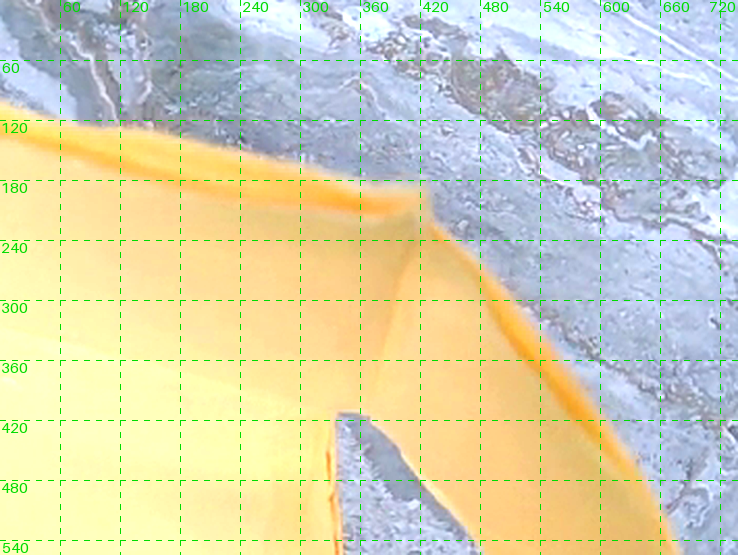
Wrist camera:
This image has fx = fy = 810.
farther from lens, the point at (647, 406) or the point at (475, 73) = point at (475, 73)
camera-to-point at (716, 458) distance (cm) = 23.1
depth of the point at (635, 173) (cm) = 26.9
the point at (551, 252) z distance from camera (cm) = 25.4
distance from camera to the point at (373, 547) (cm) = 21.1
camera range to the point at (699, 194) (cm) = 26.8
